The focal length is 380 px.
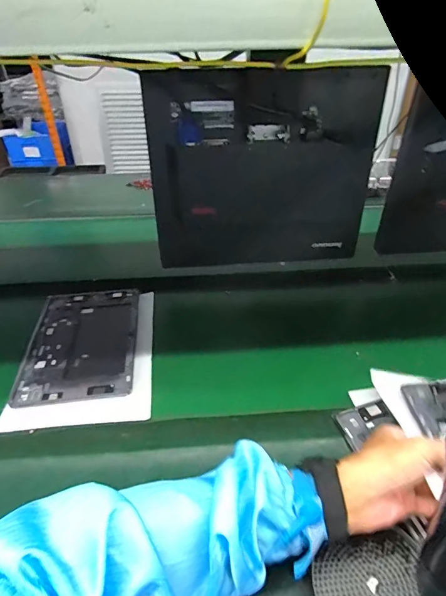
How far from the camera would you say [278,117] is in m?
0.57

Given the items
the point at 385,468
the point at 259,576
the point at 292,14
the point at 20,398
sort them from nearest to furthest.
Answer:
the point at 292,14 < the point at 259,576 < the point at 385,468 < the point at 20,398

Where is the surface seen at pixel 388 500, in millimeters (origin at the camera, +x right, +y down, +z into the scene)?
(140, 171, 321)

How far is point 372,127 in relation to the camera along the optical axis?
0.61 m

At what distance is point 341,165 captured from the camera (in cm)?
63.7

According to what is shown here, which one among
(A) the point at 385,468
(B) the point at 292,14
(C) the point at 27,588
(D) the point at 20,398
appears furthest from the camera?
(D) the point at 20,398

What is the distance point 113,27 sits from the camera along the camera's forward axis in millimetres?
246

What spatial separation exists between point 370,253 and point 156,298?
0.42 m

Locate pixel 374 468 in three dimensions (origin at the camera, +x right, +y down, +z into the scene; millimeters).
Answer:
(128, 144, 321)

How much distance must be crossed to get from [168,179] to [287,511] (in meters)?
0.51

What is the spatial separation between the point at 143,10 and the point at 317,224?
50.3cm

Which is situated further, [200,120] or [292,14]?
[200,120]

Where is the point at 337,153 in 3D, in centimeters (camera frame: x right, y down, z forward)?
(18.8, -23.7, 62.4)

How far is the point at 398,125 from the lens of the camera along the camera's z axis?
1.987 ft

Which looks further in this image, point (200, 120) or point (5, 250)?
point (5, 250)

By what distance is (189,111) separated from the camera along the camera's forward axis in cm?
57.9

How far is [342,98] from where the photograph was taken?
22.78 inches

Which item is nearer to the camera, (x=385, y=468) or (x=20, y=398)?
(x=385, y=468)

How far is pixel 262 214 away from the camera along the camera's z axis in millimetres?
657

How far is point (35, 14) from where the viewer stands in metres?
0.23

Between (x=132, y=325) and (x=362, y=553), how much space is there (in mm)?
454

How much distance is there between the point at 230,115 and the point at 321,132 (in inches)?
5.75

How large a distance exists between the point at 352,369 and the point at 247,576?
0.34 metres
